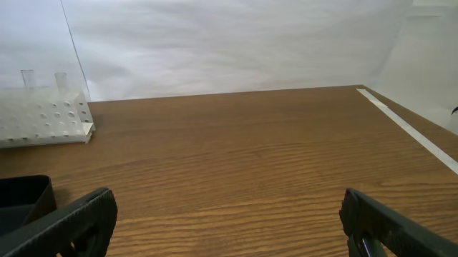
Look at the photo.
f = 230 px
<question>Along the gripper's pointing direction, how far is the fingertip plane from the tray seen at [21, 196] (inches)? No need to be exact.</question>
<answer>about 5 in</answer>
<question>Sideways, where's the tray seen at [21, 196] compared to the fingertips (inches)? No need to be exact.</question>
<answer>left 11 in</answer>
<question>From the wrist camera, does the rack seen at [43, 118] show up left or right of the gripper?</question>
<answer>left</answer>
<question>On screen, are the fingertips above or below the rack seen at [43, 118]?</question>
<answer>below</answer>
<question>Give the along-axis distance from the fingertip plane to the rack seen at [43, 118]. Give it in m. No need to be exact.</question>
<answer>about 0.26 m</answer>
